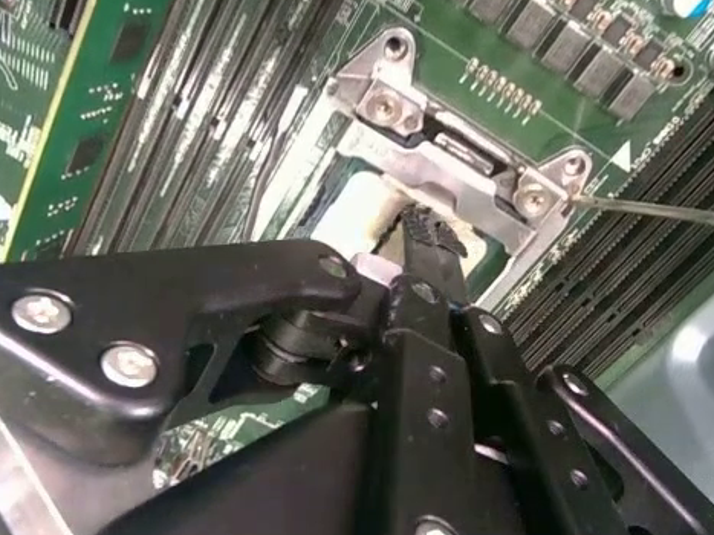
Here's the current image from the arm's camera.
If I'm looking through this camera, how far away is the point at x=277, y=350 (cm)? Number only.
10.8
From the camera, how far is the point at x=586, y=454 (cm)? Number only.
9.1
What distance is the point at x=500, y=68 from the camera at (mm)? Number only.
147
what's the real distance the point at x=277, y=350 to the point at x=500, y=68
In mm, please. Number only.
89
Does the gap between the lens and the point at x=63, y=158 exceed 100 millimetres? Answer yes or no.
Yes
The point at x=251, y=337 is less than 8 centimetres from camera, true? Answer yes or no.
No
